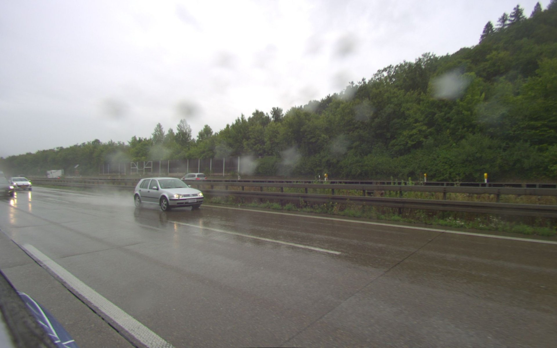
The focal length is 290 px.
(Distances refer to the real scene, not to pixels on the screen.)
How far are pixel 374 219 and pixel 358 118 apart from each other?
107ft

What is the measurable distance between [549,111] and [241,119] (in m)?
42.1

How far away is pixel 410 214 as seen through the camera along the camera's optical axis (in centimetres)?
982

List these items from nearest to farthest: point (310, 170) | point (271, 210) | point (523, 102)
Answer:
1. point (271, 210)
2. point (523, 102)
3. point (310, 170)

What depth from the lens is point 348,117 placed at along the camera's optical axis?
41378 mm

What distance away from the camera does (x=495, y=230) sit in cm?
779

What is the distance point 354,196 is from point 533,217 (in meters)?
5.32

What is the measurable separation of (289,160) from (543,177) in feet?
96.2

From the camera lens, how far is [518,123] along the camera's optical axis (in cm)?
2871

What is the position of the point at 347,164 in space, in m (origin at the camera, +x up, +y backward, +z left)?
(1.01, -37.34, -9.50)

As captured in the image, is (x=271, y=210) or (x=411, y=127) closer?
(x=271, y=210)

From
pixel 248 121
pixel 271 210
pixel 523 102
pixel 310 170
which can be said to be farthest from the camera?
pixel 248 121

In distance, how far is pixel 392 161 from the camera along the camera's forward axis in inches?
1372

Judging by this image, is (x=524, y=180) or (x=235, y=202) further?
(x=524, y=180)

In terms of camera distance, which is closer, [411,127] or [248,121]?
[411,127]

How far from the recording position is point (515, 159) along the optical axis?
27227 mm

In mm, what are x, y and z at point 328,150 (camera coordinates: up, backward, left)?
(3104, -40070, -7468)

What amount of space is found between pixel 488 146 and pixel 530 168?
3678mm

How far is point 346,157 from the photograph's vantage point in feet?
129

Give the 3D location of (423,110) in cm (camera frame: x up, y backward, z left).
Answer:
(757, -3593, -1851)

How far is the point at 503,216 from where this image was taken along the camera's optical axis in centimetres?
784

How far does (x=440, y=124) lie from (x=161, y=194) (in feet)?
104

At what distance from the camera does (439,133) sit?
3467 cm
